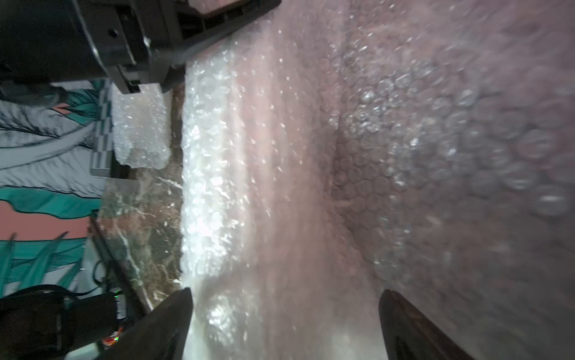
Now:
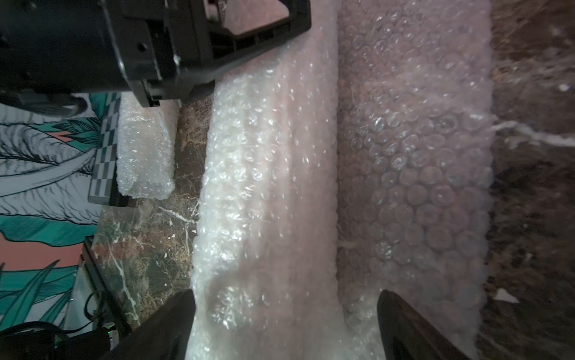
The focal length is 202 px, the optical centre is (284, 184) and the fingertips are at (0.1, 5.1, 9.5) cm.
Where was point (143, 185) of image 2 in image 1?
[141, 155]
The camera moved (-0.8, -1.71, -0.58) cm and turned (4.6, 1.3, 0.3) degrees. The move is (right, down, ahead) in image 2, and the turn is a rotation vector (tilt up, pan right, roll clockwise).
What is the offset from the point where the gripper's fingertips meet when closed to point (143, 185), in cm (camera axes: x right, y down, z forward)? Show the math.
Same point in image 1: (141, 155)
Lens distortion: small, but non-square pixels can throw off triangulation
Estimated depth ≈ 26.8 cm
Right of the camera = (x - centre x) * depth / focal length = (143 - 284) * 26.8 / 202 = -18.7 cm
Down from the camera = (y - centre y) * depth / focal length = (185 - 184) * 26.8 / 202 = 0.1 cm
Offset = (right, down, depth) - fingertips = (-18.7, 0.1, 26.8) - (0.1, 5.1, 9.5) = (-18.8, -5.0, 17.3) cm
Between the fingers? no
